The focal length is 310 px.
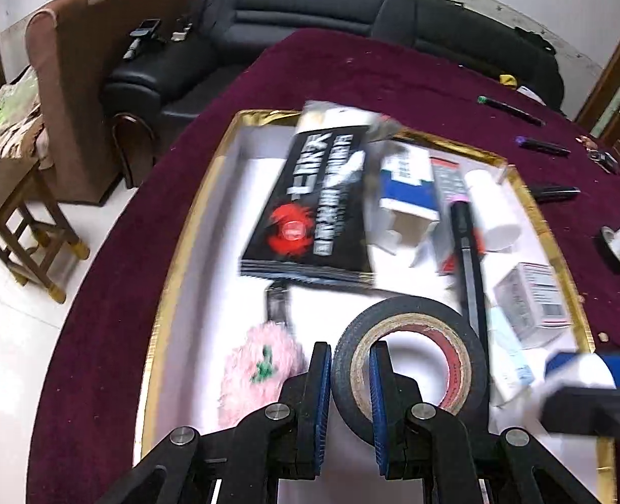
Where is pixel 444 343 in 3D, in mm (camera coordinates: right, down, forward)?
(55, 38, 116)

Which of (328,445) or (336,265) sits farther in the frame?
(336,265)

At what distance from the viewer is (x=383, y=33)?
107.0 cm

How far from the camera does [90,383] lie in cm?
12.0

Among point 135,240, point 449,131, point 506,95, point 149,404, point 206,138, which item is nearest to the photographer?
point 149,404

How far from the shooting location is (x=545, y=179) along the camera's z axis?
29.8 centimetres

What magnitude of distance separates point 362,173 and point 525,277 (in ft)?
0.380

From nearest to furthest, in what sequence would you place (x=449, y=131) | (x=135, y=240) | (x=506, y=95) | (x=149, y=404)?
1. (x=149, y=404)
2. (x=135, y=240)
3. (x=449, y=131)
4. (x=506, y=95)

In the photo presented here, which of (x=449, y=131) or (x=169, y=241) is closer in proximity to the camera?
(x=169, y=241)

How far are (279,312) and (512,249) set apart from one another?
180 mm

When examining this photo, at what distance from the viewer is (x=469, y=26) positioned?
0.998m

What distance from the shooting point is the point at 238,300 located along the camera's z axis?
16.0 centimetres

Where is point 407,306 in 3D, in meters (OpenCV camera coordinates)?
(0.040, 0.022, 0.122)

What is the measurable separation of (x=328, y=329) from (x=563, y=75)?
1.994 meters

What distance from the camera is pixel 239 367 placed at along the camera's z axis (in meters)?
0.120

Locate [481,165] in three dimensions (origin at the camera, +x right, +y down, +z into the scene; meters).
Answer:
(0.136, -0.073, 0.217)

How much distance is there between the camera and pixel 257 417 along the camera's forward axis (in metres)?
0.076

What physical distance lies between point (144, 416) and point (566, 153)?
0.589m

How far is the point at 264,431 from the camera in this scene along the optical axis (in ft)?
0.230

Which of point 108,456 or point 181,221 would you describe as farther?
point 181,221

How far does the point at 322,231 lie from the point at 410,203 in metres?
0.055

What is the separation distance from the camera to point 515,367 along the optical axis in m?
0.139

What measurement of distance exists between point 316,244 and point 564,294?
0.539 feet
